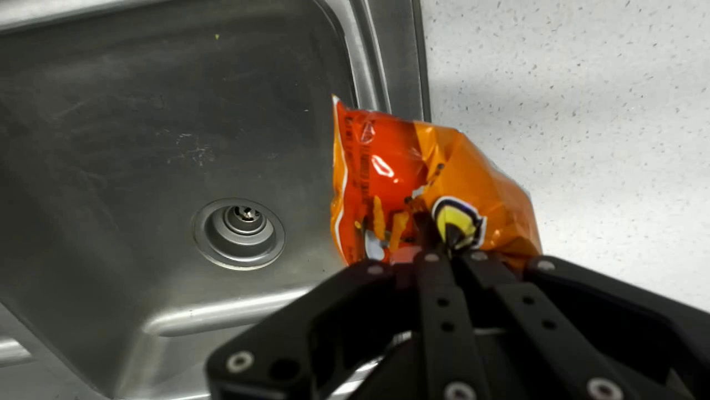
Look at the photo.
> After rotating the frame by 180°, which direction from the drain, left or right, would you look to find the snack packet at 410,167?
Left.
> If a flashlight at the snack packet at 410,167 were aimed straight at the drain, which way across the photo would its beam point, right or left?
Left.
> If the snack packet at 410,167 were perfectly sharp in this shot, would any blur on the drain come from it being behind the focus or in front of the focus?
Behind the focus.
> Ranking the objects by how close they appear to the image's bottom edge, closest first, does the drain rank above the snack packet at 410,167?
Yes.
